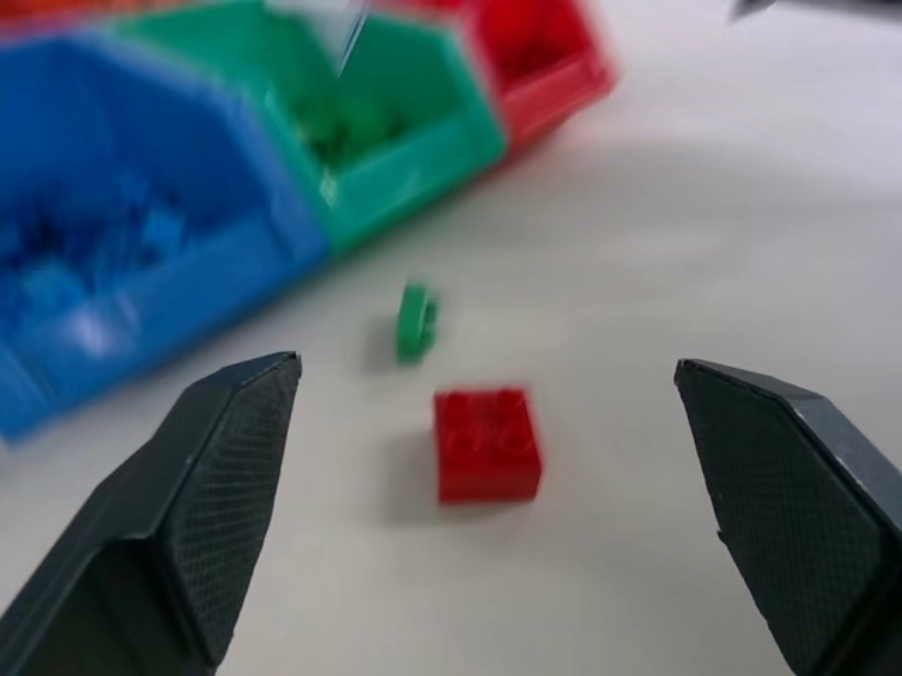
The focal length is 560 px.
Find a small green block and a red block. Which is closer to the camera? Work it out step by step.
Small green block: at (417, 313), depth ≈ 21.7 cm
Red block: at (489, 461), depth ≈ 16.5 cm
Comparison: 16.5 < 21.7
Answer: red block
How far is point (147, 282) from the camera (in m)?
0.180
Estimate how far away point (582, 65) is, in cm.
33.7
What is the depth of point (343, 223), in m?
0.222
